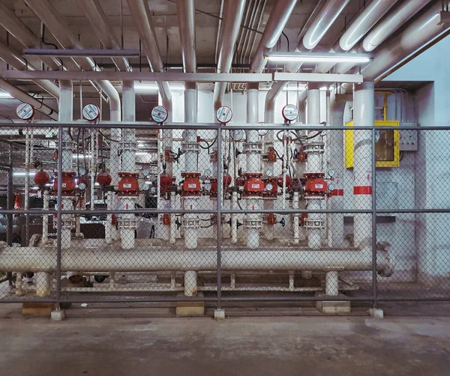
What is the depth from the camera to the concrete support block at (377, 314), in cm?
453.1
